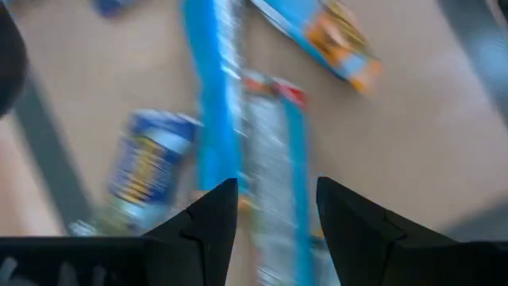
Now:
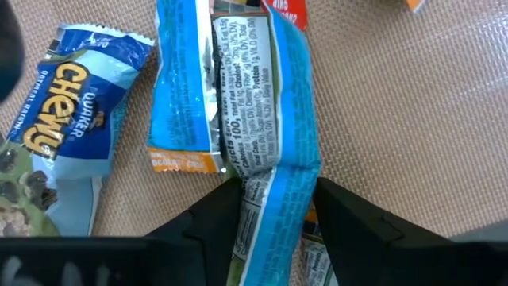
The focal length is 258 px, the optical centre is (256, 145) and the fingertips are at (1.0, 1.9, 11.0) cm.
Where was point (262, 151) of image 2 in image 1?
[281, 184]
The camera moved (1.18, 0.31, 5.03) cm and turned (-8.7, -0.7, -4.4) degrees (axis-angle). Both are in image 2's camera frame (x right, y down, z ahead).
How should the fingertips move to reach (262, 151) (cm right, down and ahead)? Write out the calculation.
Match in image 1: (281, 184)
Lens distortion: small
Without the rotation = (281, 184) rotated by (8.7, 0.7, 4.4) degrees = (282, 146)
Parallax in x = 282 - 262 = 20 px
Pixels from centre = 282 - 256 = 26 px
Depth = (focal length * move right - pixels from centre * move ahead) / parallax = (258 * 1.18 - 26 * 5.03) / 20 = (304.44 - 130.78) / 20 = 173.66 / 20 = 8.7 cm
Right of the camera = (x - centre x) * depth / focal length = (262 - 256) * 8.7 / 258 = 0.2 cm
Down from the camera = (y - centre y) * depth / focal length = (151 - 145) * 8.7 / 258 = 0.2 cm
From the fingertips = (right, down, depth) - fingertips = (0.2, 0.2, 8.7) - (1.0, 1.9, 11.0) = (-0.8, -1.7, -2.3) cm
Is that point where the fingertips would close? no
